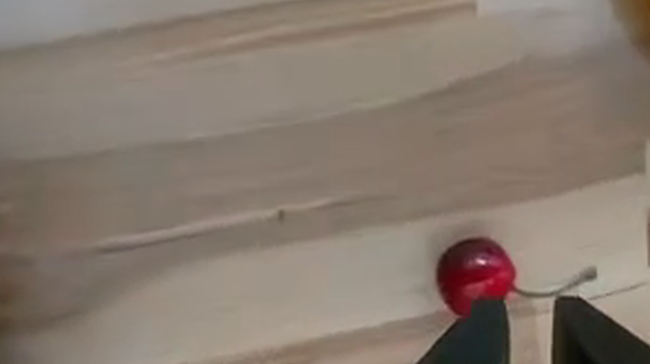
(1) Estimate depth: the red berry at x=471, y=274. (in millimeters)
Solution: Approximately 209 mm.
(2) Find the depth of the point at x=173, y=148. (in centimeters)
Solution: Approximately 21.0 cm.
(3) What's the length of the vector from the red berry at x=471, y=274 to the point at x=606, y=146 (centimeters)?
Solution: Approximately 5.8 cm.
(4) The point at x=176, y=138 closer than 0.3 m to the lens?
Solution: Yes.
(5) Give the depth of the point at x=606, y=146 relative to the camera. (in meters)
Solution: Approximately 0.210 m.
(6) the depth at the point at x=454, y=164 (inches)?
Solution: Approximately 8.3 in.
